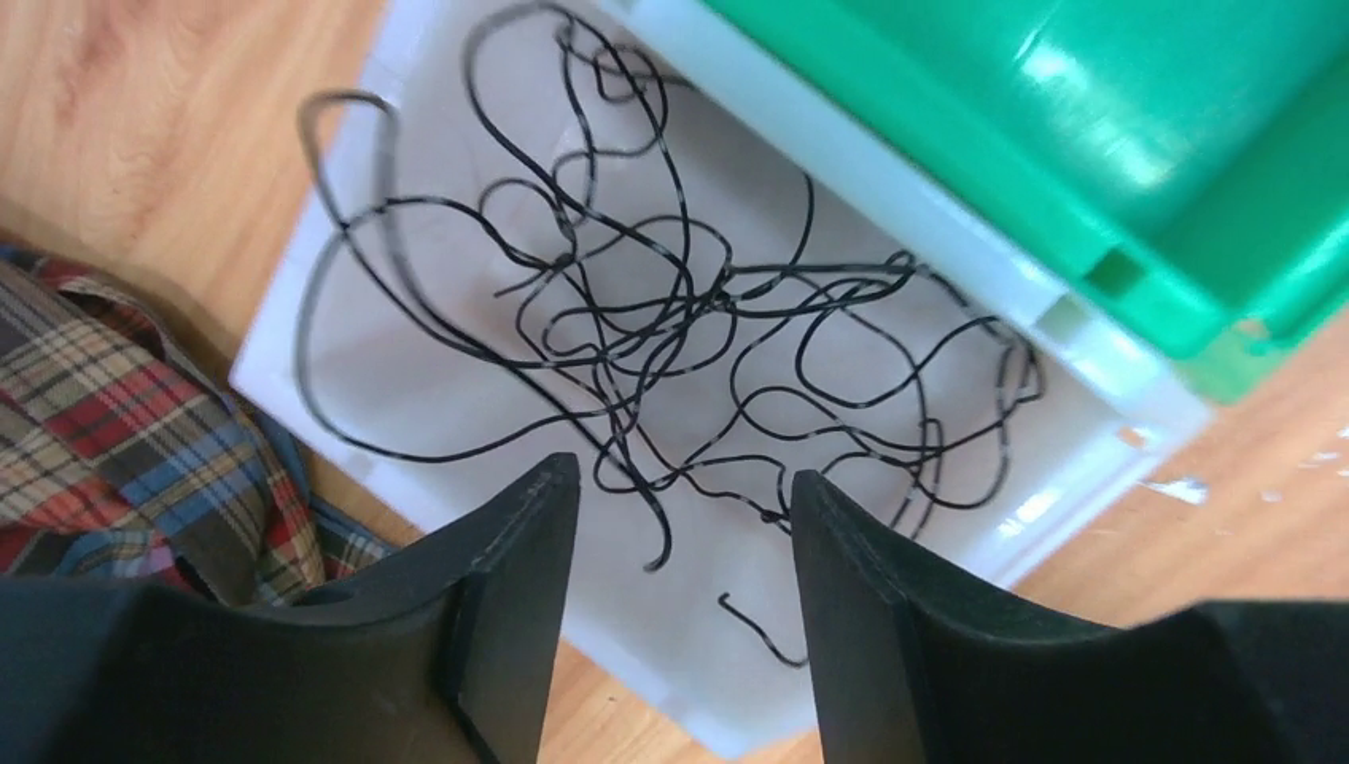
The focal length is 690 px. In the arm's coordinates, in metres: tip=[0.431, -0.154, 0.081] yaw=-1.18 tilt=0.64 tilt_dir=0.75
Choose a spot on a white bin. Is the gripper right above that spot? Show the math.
White bin: at (419, 398)
Where the gripper would land: (737, 399)
Error right in the image ≈ -0.067 m
Error up in the image ≈ 0.009 m
Image right, in the arm's axes = (cos(yaw), sin(yaw)) = (cos(-1.18), sin(-1.18)) = (0.381, -0.925)
Image up, in the arm's axes = (-sin(yaw), cos(yaw)) = (0.925, 0.381)
Move = error right × image right + error up × image up = -0.067 × (0.381, -0.925) + 0.009 × (0.925, 0.381) = (-0.017, 0.065) m
Target = tip + move = (0.431, -0.154) + (-0.017, 0.065) = (0.414, -0.089) m
Distance to move = √((-0.017)² + 0.065²) = 0.067 m
Lined up (within 0.02 m)? 0.067 ≥ 0.02, so no
